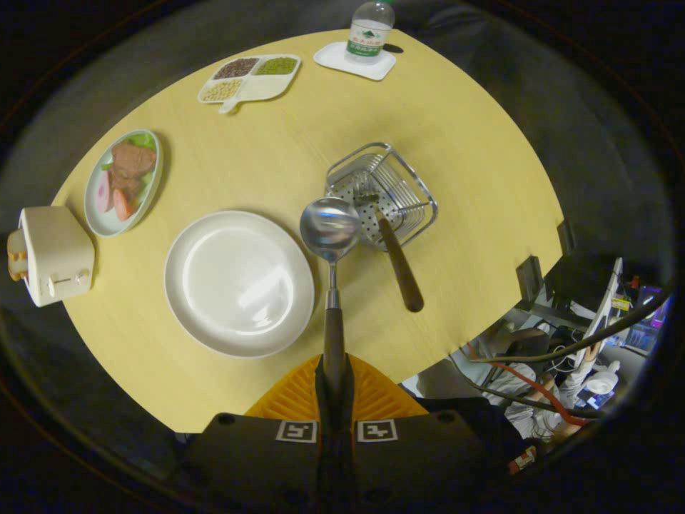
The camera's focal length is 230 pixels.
### Which one's further back, the surface at <385, 128> or the surface at <307, 410>?
A. the surface at <385, 128>
B. the surface at <307, 410>
A

### What depth would a depth sensor at the camera report for the surface at <158, 228>?
A. 264mm
B. 175mm
A

### Between the surface at <493, 218> and the surface at <255, 98>, what's closest to the camera?
A. the surface at <255, 98>
B. the surface at <493, 218>
A

